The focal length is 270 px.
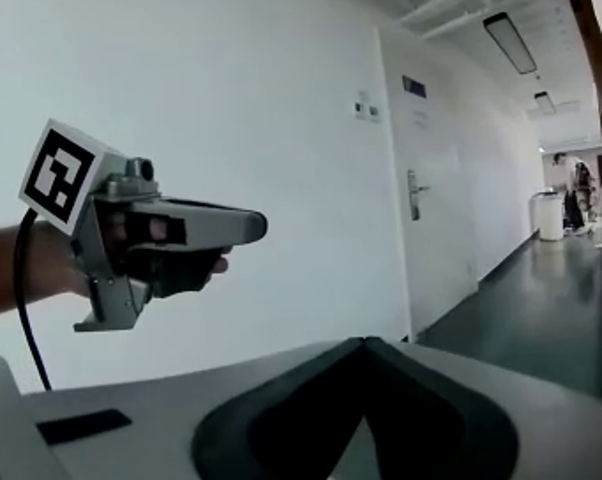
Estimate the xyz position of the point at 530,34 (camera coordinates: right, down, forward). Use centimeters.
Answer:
(224.4, -210.6, 158.3)

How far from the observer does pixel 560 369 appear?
0.91m

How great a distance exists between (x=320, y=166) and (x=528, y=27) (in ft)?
8.81

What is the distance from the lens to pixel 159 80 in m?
0.85

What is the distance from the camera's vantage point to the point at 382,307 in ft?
4.82

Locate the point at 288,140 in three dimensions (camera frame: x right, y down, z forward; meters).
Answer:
(-0.065, -0.435, 1.134)

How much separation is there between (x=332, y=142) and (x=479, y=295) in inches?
76.82

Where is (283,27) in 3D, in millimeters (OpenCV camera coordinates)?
(-133, -1016, 1077)

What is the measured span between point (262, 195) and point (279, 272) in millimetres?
328

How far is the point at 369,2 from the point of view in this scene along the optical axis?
4.498 feet

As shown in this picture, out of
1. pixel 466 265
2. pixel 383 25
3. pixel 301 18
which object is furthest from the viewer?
pixel 466 265

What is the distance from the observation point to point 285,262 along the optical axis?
45.24 inches

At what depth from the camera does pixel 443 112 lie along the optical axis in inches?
72.57

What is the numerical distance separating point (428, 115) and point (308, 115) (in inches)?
44.27

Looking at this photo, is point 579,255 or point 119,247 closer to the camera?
point 119,247

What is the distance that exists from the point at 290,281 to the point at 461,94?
241.5 centimetres

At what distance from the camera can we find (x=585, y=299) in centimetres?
136.9

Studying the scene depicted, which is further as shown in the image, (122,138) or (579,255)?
(579,255)

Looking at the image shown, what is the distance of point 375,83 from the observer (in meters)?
1.41

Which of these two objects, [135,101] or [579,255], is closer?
[135,101]

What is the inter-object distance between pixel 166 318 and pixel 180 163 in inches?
21.12

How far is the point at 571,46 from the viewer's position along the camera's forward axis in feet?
5.00

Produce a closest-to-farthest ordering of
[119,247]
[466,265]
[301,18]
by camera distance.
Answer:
[119,247], [301,18], [466,265]
